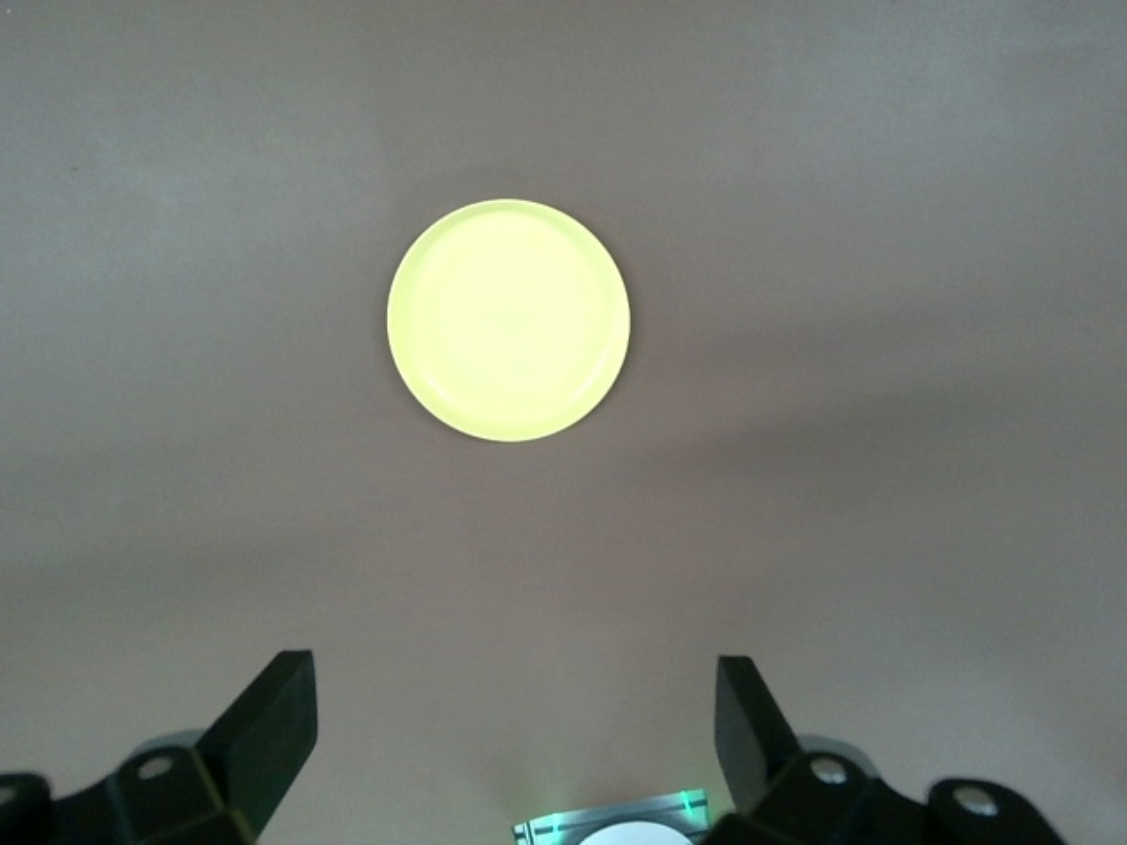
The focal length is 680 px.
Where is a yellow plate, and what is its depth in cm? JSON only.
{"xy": [506, 303], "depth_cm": 52.5}
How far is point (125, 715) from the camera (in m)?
0.602
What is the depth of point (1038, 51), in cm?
50.6
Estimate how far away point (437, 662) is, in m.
0.608
